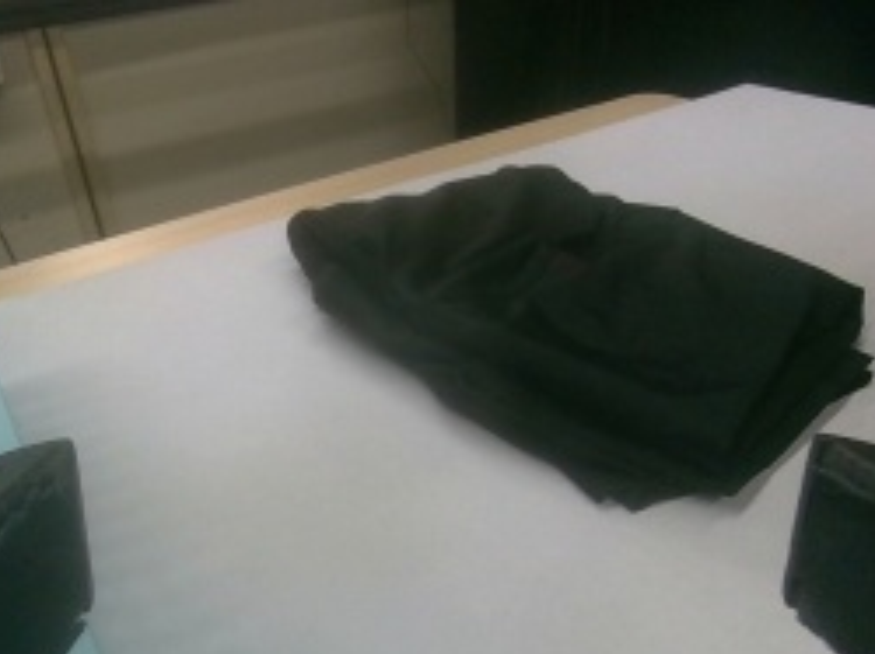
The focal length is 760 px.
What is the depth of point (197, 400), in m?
0.313
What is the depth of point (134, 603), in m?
0.228
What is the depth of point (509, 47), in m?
1.455
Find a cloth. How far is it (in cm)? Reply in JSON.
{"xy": [600, 344], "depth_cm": 27.9}
